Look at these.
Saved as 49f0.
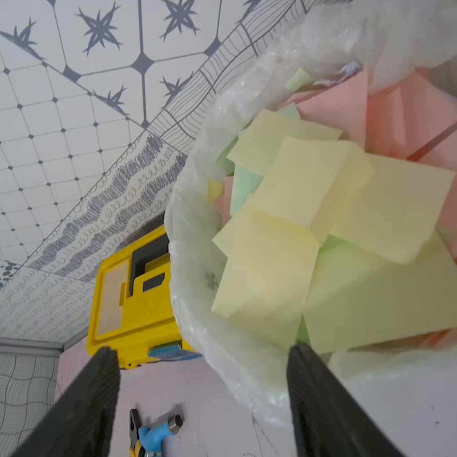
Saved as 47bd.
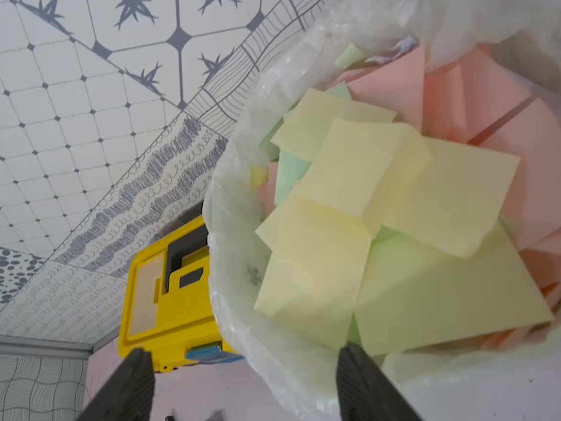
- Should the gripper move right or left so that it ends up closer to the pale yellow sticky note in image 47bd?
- Right
